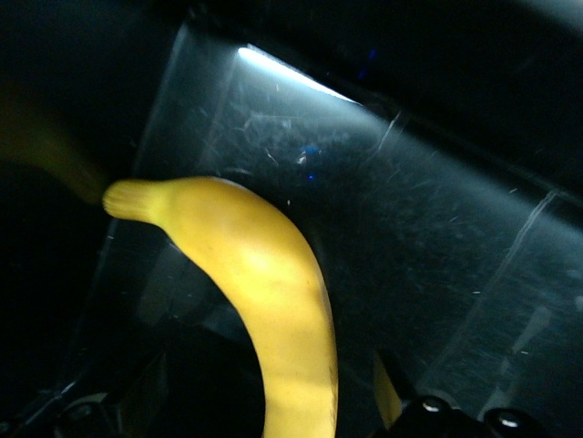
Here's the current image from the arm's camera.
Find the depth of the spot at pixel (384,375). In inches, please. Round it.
5 in.
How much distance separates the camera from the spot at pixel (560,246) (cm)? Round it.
15 cm.
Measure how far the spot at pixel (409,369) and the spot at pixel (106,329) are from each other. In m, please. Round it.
0.16 m.
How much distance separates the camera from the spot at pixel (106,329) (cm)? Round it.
18 cm.
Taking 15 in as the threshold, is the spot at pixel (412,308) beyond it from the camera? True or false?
False.
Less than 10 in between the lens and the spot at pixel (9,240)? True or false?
True.
